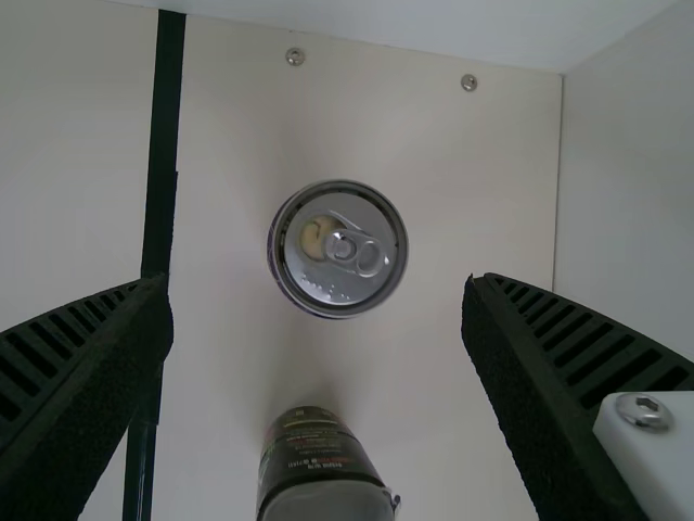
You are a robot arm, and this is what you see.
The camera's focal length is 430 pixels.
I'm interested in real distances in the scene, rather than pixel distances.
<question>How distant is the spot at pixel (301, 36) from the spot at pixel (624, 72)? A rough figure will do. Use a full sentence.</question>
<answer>Measured point to point, the spot at pixel (624, 72) and the spot at pixel (301, 36) are 23 centimeters apart.</answer>
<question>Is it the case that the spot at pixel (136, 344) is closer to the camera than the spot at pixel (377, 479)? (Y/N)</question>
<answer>Y.</answer>
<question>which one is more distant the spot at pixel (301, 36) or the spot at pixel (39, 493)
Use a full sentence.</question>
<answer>Of the spot at pixel (301, 36) and the spot at pixel (39, 493), the one sitting further away is the spot at pixel (301, 36).</answer>
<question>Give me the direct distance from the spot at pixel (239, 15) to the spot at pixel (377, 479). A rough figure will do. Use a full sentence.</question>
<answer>The vector from the spot at pixel (239, 15) to the spot at pixel (377, 479) has a length of 31 centimeters.</answer>
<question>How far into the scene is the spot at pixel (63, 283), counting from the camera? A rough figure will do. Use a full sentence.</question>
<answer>By my estimate, the spot at pixel (63, 283) is 29 centimeters from the camera.</answer>
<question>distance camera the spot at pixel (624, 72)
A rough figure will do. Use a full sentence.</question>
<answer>The spot at pixel (624, 72) appears at a camera distance of 30 centimeters.</answer>
